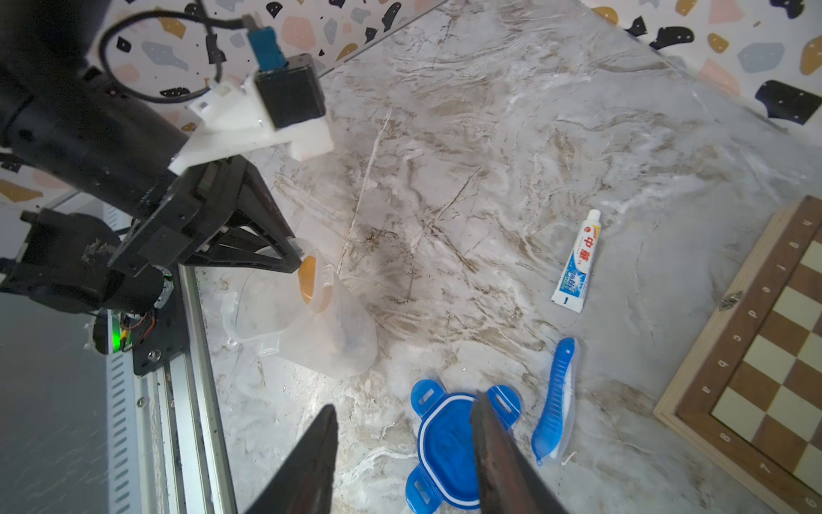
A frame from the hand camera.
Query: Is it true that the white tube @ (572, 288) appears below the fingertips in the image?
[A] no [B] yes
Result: A
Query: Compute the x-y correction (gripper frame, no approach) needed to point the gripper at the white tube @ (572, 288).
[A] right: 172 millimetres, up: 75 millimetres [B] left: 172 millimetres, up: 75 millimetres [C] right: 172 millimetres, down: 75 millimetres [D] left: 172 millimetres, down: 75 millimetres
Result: C
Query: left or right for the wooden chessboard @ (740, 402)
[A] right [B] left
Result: A
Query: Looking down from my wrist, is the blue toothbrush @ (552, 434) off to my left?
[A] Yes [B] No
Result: B
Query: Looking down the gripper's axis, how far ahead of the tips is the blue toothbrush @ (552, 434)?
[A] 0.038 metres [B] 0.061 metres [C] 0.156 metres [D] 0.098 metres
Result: D
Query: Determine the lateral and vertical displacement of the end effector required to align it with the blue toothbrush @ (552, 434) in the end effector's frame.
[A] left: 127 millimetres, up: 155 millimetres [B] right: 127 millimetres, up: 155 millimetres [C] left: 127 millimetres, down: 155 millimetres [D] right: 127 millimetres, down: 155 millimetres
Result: D
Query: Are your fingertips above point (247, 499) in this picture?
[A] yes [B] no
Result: A
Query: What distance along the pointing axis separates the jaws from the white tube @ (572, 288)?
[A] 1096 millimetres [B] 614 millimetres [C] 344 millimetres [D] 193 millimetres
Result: D
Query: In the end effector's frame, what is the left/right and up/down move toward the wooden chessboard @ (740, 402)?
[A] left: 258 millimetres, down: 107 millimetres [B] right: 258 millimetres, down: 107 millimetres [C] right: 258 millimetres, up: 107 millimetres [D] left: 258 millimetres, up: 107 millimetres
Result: B
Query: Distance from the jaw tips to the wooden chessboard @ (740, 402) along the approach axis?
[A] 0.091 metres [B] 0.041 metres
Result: A
